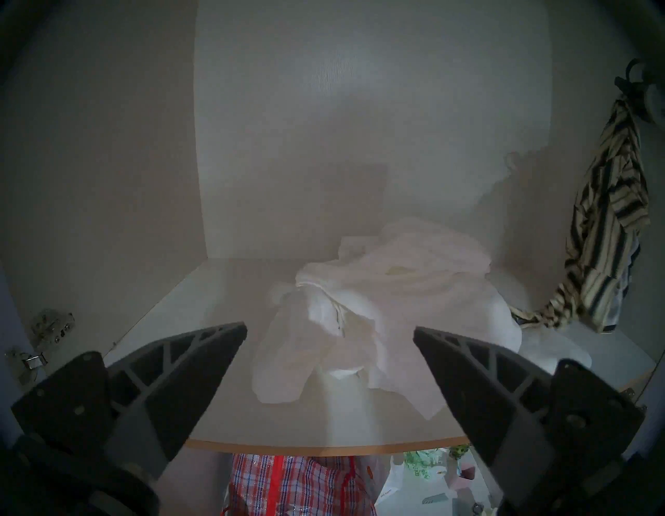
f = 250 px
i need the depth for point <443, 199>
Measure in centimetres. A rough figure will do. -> It's about 67cm away.
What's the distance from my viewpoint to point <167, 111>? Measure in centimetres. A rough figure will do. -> I'd say 45cm.
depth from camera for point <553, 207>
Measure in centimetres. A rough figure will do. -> 62cm or so.
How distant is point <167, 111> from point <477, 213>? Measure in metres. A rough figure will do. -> approx 0.80m
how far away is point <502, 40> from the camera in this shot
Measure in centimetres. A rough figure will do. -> Estimated at 52cm.
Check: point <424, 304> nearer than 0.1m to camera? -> no
